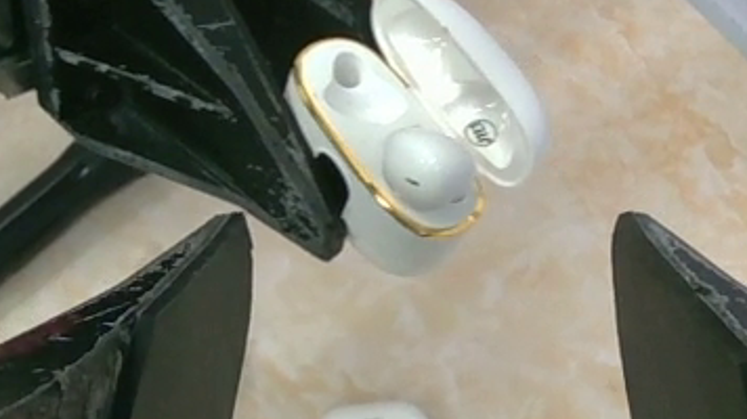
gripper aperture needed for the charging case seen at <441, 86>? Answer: 0.042 metres
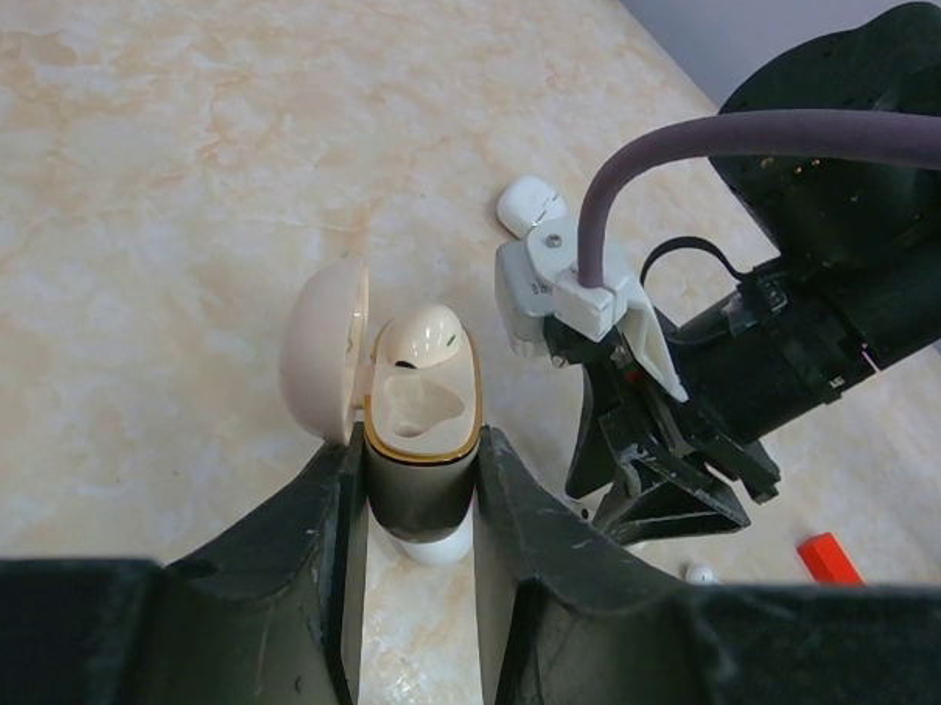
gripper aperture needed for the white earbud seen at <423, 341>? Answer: 0.012 metres
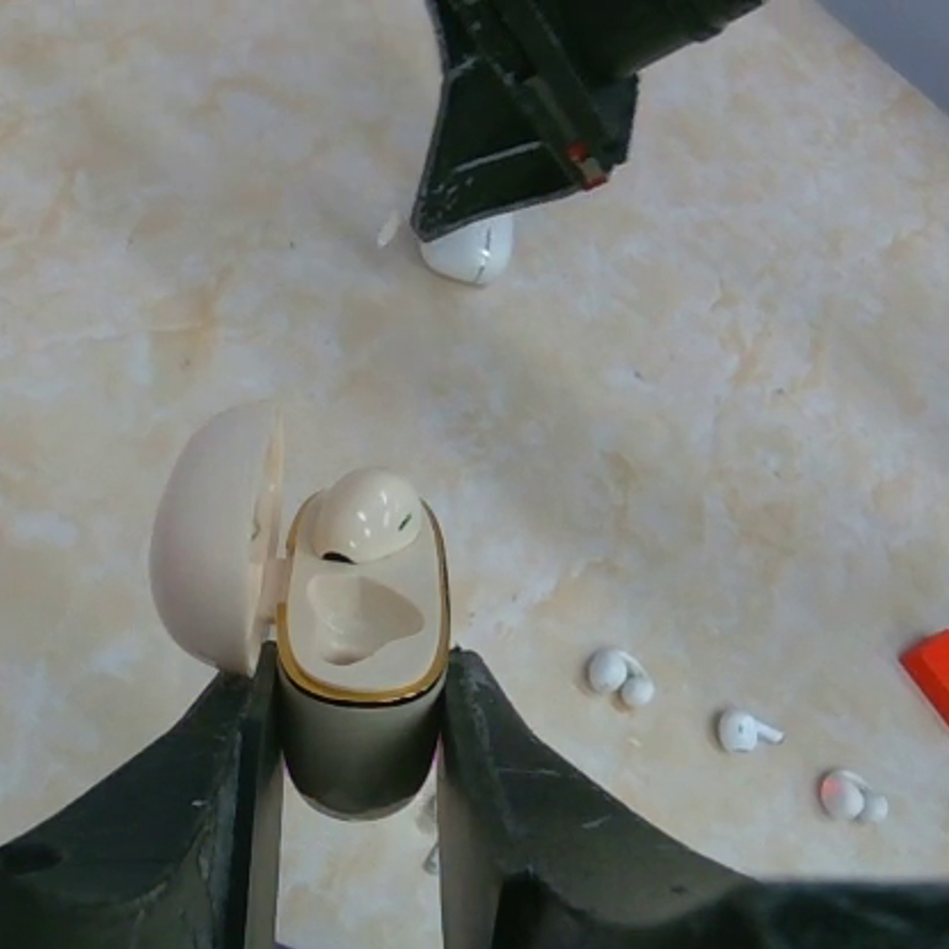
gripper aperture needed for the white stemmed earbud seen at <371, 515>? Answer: 0.016 metres
